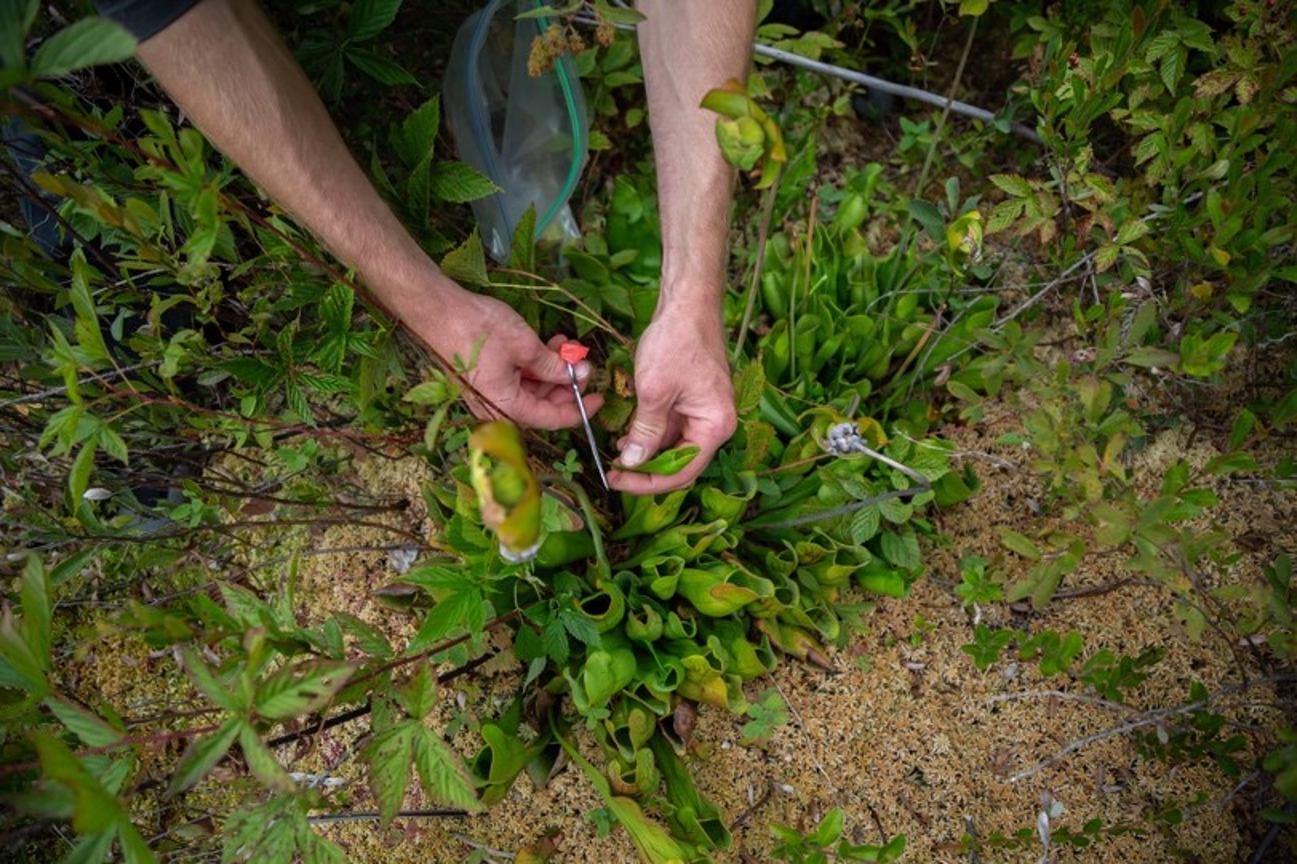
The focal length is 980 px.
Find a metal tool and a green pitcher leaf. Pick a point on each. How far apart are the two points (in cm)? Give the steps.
Metal tool: at (571, 360), depth: about 83.1 cm
Green pitcher leaf: at (667, 461), depth: about 82.7 cm
Gap in the image plane: about 11.8 cm
Depth gap = 83.1 - 82.7 = 0.4 cm
Total distance = sqrt(gap in the image plane^2 + depth gap^2) = sqrt(11.8^2 + 0.4^2) = 11.8 cm
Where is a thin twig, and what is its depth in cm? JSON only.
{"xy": [1107, 735], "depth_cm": 81.1}
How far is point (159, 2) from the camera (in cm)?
66.1
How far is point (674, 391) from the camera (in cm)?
83.6
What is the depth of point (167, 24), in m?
0.67
